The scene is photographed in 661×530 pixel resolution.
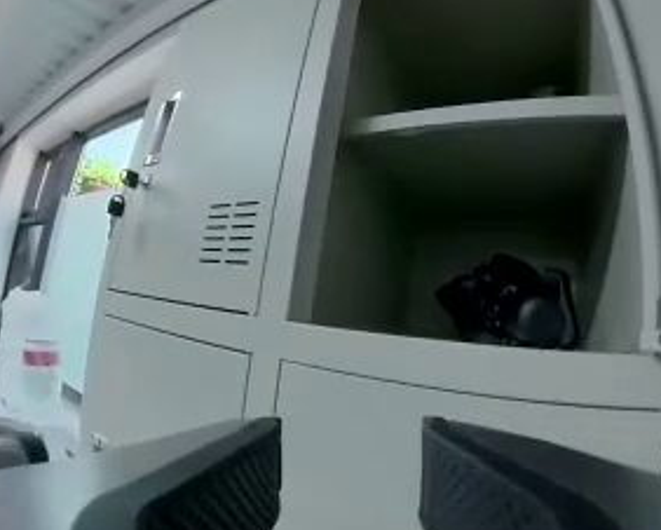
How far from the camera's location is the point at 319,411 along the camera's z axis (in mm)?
246

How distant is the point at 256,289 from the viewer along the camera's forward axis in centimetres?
29.6

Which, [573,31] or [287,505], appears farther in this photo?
[573,31]

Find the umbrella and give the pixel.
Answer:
(509, 303)

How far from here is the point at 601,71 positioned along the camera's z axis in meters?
0.286

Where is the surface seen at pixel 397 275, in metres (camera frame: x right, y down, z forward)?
(0.108, 0.018, 0.567)

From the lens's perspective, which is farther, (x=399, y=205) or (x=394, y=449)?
(x=399, y=205)

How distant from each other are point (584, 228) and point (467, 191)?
19.4 cm

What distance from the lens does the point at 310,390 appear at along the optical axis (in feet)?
0.830

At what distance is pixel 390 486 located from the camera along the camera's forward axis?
0.211 m

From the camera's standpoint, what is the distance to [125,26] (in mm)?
1552

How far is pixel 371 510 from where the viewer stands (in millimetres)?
213

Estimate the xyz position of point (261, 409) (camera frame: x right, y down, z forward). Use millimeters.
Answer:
(-55, 114, 270)

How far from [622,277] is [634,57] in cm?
19.9

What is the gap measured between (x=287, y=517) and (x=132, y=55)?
7.232 feet

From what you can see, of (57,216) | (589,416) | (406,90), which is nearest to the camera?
(589,416)

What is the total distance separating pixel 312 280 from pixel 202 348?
12.1 centimetres

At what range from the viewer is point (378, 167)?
0.417 meters
